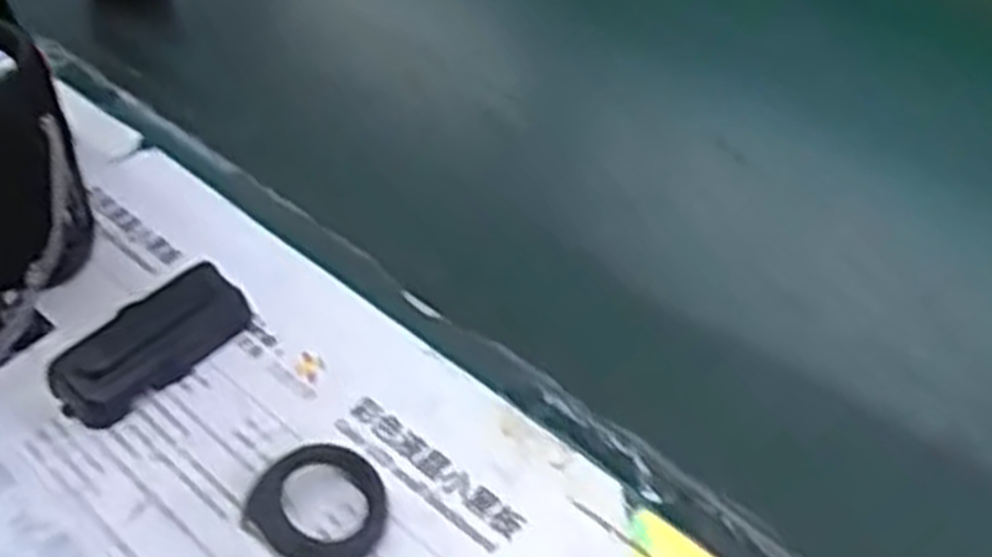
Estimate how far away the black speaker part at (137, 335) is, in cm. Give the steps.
Opposite edges: (60, 404), (238, 288)
Actual span ≈ 11.4 cm
Span in the image = sqrt((238 - 60)^2 + (404 - 288)^2) = 212 px
Focal length ≈ 1100 px
Distance from the camera = focal length * actual span / span in the image = 1100 * 11.4 / 212 = 59.2 cm
